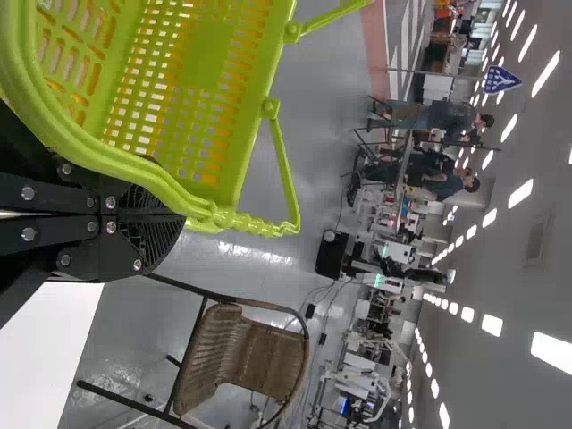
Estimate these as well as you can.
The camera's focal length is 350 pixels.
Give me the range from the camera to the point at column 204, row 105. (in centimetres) 36
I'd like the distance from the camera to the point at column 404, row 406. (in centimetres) 850
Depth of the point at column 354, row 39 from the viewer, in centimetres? 392
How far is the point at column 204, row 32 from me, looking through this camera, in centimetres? 37
